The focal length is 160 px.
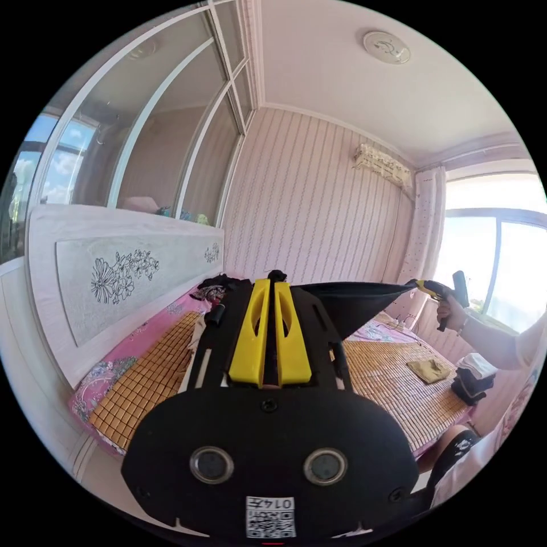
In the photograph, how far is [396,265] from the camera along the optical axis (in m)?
2.198

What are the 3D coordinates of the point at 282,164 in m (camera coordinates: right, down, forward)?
(0.100, -1.436, 1.704)

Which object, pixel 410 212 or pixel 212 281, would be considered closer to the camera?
pixel 212 281

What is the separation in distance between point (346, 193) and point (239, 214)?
4.745 feet

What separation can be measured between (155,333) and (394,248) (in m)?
2.999

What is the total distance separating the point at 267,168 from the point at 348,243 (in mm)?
1452

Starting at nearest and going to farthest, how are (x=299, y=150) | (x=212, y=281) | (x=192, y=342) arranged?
(x=192, y=342) < (x=212, y=281) < (x=299, y=150)

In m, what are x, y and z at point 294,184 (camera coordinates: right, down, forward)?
(0.242, -1.185, 1.792)

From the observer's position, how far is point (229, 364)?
0.208 feet

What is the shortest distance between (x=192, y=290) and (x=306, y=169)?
1.908m

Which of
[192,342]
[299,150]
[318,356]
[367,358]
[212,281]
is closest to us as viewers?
[318,356]

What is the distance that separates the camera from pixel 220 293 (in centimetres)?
113.3

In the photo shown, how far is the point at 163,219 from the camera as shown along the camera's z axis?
68.3cm

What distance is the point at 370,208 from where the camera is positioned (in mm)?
1945

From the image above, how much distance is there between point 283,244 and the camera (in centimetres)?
199.4

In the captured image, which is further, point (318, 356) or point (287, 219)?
point (287, 219)

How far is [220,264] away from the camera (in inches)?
68.86

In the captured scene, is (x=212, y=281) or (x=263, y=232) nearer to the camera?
(x=212, y=281)

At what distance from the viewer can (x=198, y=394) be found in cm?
4.7

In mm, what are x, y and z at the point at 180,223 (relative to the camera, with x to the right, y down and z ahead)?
(-586, -348, 856)

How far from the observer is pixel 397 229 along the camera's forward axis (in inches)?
81.19

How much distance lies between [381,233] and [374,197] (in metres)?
0.557

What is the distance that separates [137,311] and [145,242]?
12.06 inches
